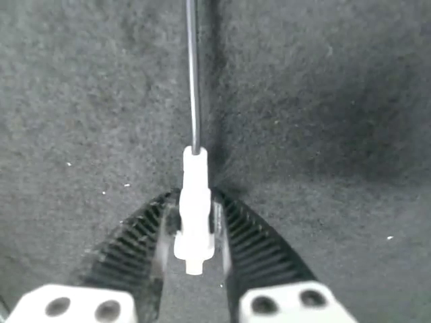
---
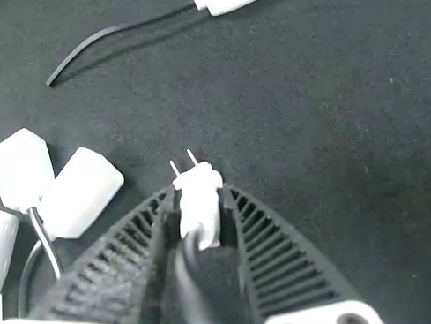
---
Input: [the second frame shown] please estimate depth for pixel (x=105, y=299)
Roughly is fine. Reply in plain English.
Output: About 3 inches from the camera.
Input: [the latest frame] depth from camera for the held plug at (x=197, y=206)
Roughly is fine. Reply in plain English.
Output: Roughly 5 inches.
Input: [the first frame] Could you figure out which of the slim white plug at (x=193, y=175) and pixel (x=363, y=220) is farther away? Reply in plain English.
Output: That would be pixel (x=363, y=220).
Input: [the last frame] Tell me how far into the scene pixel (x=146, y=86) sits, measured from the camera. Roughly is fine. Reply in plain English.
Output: 11 inches or so.
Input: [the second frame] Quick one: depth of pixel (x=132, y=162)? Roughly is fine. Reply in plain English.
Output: Depth: 10 inches.
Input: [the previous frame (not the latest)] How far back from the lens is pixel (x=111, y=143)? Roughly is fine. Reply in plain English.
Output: 5 inches.
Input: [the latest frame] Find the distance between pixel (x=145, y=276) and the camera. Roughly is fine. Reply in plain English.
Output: It's roughly 4 inches from the lens.
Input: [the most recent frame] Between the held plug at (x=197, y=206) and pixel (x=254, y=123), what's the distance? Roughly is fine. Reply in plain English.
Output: About 5 inches, straight-line.
